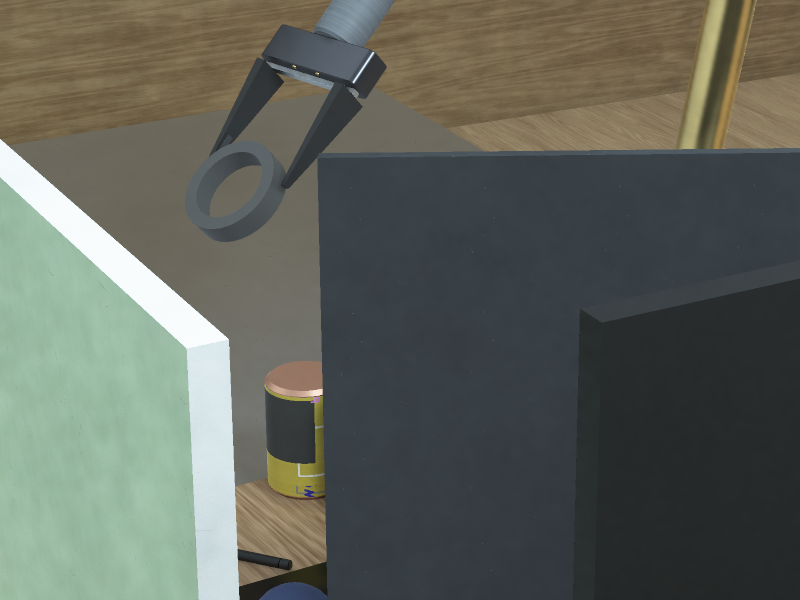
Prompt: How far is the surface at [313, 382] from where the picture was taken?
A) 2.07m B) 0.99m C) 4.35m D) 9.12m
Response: A

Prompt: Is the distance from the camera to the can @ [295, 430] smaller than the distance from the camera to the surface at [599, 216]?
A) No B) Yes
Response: A

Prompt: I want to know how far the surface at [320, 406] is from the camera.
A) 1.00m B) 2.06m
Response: B

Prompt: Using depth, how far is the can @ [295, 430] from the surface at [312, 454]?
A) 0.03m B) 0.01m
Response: A

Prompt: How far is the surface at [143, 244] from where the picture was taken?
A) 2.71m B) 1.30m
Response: A

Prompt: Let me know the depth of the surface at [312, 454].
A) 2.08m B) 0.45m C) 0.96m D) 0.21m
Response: A

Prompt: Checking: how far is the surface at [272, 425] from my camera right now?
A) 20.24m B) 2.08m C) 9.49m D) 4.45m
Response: B

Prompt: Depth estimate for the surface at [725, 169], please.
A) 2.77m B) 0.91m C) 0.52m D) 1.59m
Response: D

